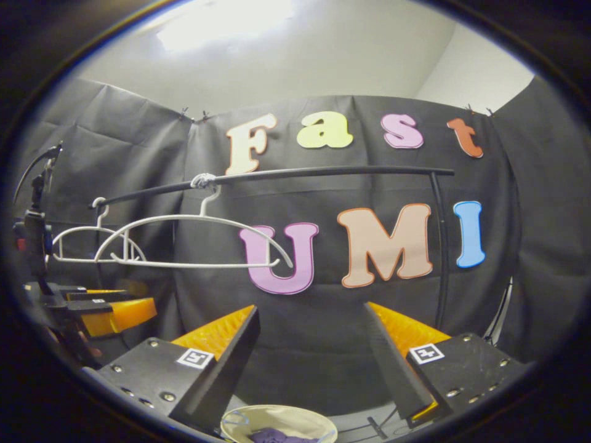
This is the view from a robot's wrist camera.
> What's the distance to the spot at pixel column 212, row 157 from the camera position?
796 mm
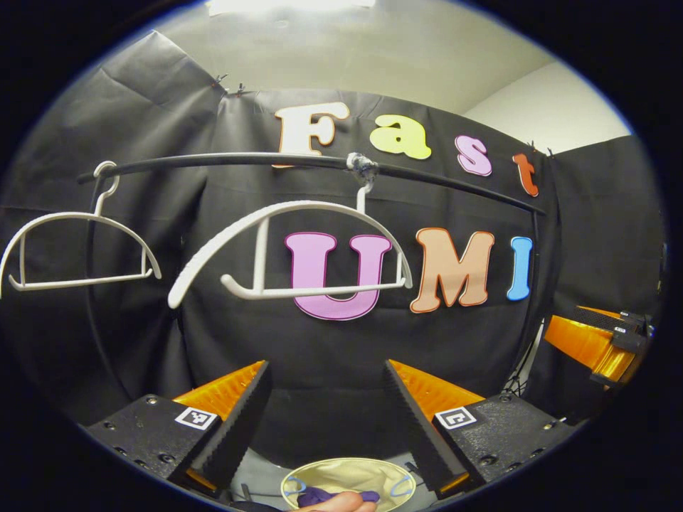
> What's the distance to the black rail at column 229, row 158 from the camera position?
213 mm
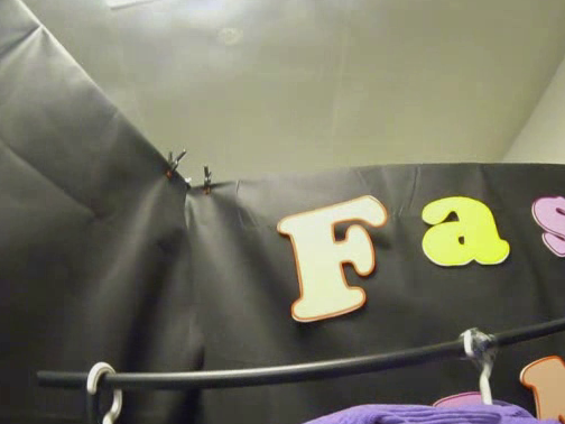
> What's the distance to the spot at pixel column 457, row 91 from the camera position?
1819 mm
